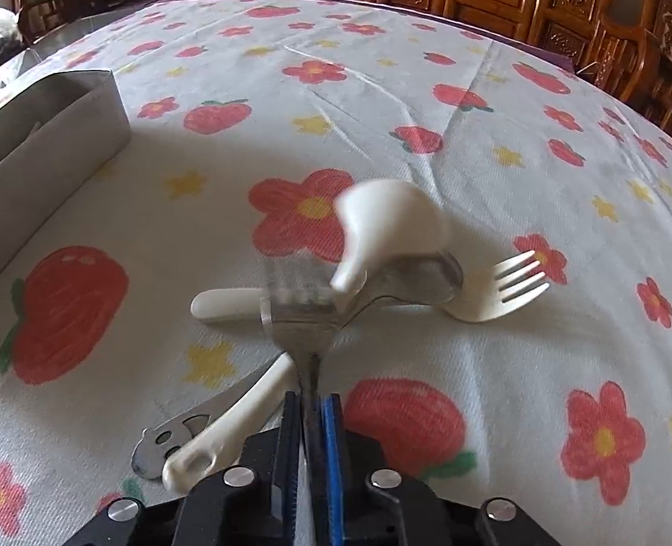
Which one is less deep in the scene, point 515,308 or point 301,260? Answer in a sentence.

Of point 515,308 and point 301,260, nearest the camera position is point 515,308.

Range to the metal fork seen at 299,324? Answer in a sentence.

The estimated depth of the metal fork seen at 299,324 from the camera is 129 millimetres.

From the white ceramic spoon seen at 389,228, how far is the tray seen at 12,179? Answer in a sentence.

From the white ceramic spoon seen at 389,228 to the tray seen at 12,179 it is 202 millimetres.

